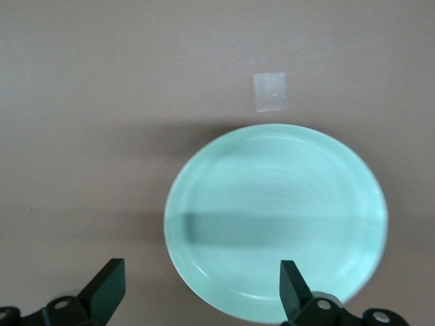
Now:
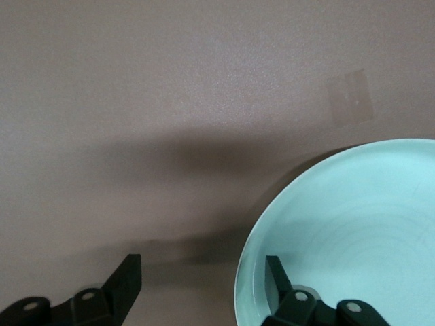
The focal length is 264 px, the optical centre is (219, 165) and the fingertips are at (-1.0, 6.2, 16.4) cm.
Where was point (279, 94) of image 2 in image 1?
[221, 80]
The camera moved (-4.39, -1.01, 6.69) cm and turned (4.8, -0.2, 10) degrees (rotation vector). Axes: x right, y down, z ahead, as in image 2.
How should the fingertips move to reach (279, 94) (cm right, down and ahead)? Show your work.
Same point in image 1: (221, 80)
Lens distortion: small
With the camera's turn undone = (221, 80) rotated by (-4.8, 0.2, -10) degrees = (209, 105)
Disparity in x = 209 - 279 = -70 px
Pixels from centre = 209 - 219 = -10 px
Depth = (focal length × move right - pixels from centre × move ahead) / disparity = (264 × (-4.39) - (-10) × 6.69) / (-70) = (-1158.96 - (-66.9)) / (-70) = -1092.06 / (-70) = 15.6 cm
Right of the camera = (x - centre x) × depth / focal length = (279 - 219) × 15.6 / 264 = 3.5 cm
Down from the camera = (y - centre y) × depth / focal length = (94 - 165) × 15.6 / 264 = -4.2 cm
Offset = (right, down, depth) - fingertips = (3.5, -4.2, 15.6) - (-1.0, 6.2, 16.4) = (4.5, -10.4, -0.8) cm
Is that point where the fingertips would close? no
